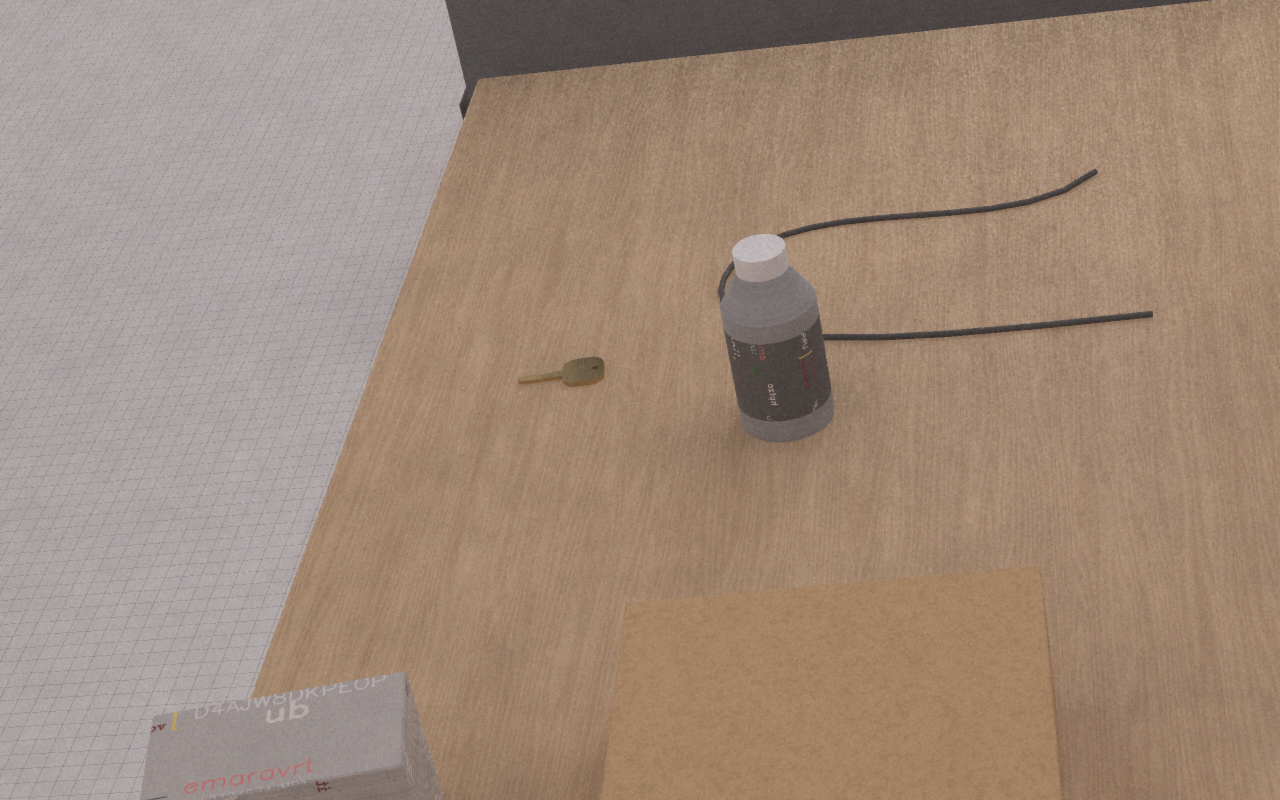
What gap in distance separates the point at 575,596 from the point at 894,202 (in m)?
0.423

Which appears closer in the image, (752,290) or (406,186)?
(752,290)

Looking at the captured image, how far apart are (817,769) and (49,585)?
189.1cm

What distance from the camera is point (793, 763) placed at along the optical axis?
1.082 metres

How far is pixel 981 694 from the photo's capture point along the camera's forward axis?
109.8 centimetres

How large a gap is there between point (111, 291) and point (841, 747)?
2433mm

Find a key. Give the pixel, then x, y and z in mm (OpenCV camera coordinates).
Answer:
[573,373], at (-41, -16, 1521)

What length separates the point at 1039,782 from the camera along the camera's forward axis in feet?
3.431

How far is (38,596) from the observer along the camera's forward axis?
2.799 m

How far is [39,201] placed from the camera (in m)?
3.628

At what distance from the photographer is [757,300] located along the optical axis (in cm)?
138.4

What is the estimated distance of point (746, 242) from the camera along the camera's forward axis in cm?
139.4

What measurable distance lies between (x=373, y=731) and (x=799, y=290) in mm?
386

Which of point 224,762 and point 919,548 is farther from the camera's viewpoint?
point 919,548

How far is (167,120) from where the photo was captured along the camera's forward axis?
3779 millimetres

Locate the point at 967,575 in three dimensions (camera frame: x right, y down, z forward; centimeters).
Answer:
(15.4, 8.3, 116.8)

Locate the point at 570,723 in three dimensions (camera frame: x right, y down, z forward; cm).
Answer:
(-3.5, 16.4, 125.7)

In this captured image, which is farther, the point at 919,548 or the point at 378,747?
the point at 919,548
